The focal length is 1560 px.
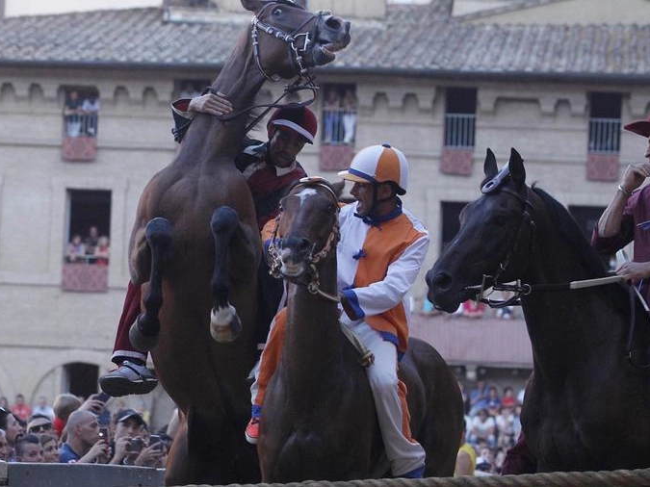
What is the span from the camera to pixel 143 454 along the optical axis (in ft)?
39.8

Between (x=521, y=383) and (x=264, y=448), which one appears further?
(x=521, y=383)

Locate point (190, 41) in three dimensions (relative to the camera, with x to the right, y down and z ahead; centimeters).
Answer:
(-321, -480, 3720)

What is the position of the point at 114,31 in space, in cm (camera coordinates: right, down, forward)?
(-520, -523, 3852)

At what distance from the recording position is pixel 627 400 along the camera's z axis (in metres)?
7.38

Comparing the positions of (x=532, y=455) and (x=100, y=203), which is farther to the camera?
(x=100, y=203)

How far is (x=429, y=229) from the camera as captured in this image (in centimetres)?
3530

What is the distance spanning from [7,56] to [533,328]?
100ft

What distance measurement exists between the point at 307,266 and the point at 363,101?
94.1ft

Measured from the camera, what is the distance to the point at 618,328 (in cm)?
753

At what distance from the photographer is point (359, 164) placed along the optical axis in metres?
7.95

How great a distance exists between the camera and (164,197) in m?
8.28

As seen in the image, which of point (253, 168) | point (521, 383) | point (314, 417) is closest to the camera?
point (314, 417)

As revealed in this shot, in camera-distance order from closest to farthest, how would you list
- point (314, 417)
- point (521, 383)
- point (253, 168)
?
point (314, 417) → point (253, 168) → point (521, 383)

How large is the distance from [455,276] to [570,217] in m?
0.79

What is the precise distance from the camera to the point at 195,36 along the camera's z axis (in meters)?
37.8

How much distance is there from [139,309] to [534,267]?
2.34m

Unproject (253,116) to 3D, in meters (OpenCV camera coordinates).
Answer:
(-0.40, -0.71, 8.73)

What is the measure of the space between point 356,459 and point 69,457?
5595mm

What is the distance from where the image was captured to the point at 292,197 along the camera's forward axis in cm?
734

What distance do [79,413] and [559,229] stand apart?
627 centimetres

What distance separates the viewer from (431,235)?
35055 mm

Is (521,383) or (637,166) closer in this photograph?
(637,166)
